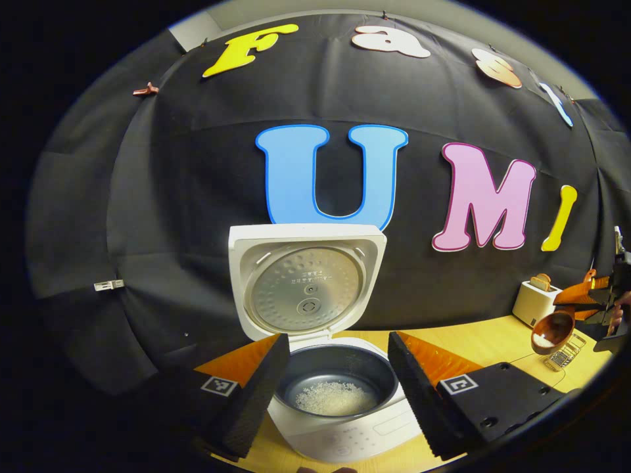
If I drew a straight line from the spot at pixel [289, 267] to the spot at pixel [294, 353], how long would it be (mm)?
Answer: 192
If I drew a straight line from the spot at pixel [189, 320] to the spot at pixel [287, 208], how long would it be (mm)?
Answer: 522
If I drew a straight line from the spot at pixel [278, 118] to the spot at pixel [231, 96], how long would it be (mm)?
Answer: 172
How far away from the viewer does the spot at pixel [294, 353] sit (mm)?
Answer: 327
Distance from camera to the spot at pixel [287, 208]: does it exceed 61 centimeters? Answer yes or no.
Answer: no
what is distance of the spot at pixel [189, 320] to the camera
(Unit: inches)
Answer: 21.6
